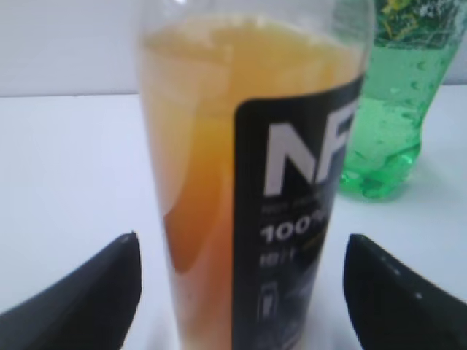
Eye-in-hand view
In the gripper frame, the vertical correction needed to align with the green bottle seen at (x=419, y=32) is 71 mm up.
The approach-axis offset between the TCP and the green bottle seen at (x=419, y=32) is 66 mm.
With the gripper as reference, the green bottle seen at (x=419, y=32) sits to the right.
